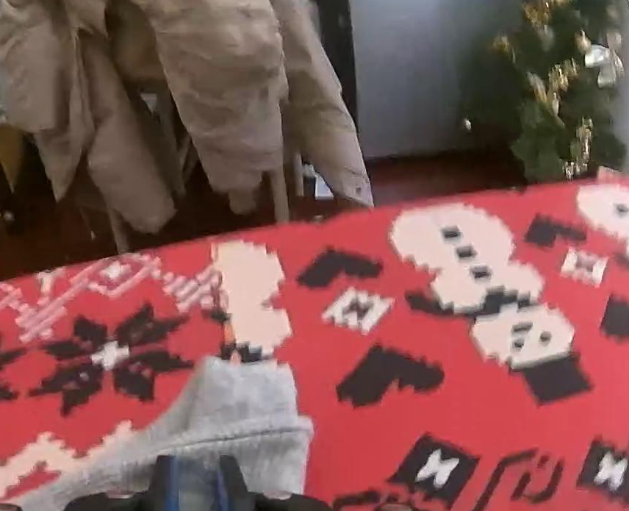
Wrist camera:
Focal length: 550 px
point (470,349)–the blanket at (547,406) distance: 42 millimetres
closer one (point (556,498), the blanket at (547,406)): point (556,498)
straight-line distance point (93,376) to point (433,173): 1317 millimetres
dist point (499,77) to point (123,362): 1292 millimetres
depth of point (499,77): 1276 millimetres
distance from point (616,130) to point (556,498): 1291 millimetres
